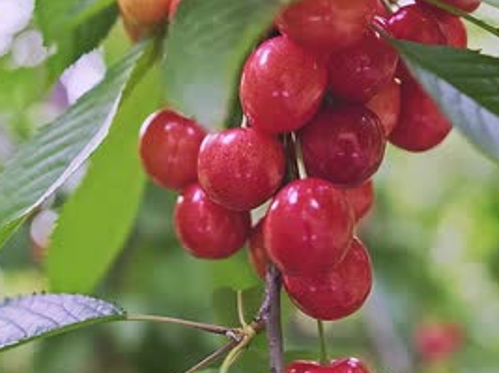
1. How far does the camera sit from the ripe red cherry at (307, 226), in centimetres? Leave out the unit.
35.6
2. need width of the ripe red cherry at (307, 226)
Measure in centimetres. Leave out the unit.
2.1
